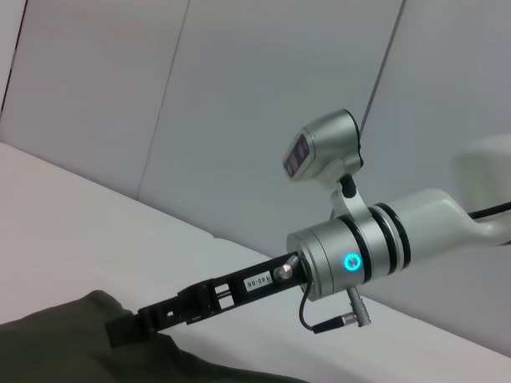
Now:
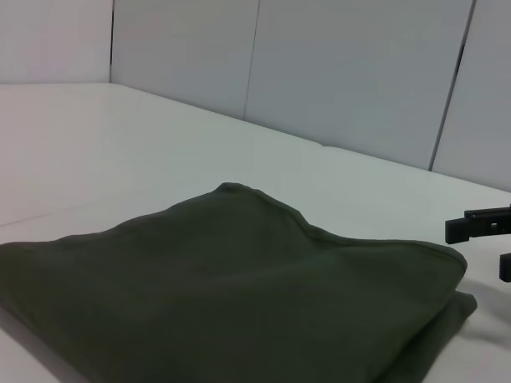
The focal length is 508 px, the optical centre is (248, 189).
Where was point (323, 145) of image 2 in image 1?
[214, 236]
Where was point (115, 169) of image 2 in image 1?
out of view
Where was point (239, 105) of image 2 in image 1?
[134, 183]
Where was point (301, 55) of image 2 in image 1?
[203, 145]
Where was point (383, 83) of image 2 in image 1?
[277, 184]
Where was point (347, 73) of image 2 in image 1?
[245, 169]
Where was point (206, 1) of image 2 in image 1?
[114, 76]
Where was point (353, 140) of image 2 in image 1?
[244, 235]
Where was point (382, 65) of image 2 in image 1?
[278, 167]
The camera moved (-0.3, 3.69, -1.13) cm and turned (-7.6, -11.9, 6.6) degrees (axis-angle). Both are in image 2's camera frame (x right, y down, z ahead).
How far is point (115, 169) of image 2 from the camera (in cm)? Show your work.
In image 1: out of view, so can't triangulate
Depth by eye ≈ 61.7 cm
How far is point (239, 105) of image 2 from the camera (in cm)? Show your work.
In image 1: (134, 183)
Lens distortion: small
With the camera's turn undone = (134, 183) rotated by (7.6, 11.9, -6.6) degrees = (237, 123)
Parallax in y = 123 - 105 = 18 px
Pixels from centre = 123 - 189 = -66 px
Depth = (focal length * move down - pixels from centre * move ahead) / parallax = (508 * 3.69 - (-66) * (-1.13)) / 18 = (1874.52 - 74.58) / 18 = 1799.94 / 18 = 100.0 cm
